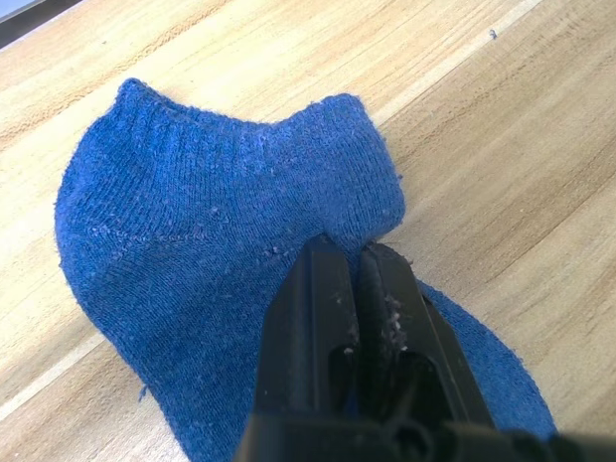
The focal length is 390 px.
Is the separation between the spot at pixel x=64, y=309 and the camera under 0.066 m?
no

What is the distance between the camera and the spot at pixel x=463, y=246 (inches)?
4.5 in

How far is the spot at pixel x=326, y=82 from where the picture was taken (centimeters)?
12.8 cm

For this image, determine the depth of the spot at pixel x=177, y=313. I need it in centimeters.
9.4 cm

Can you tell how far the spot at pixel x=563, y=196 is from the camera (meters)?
0.117 m

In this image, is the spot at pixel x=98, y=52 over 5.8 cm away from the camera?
yes

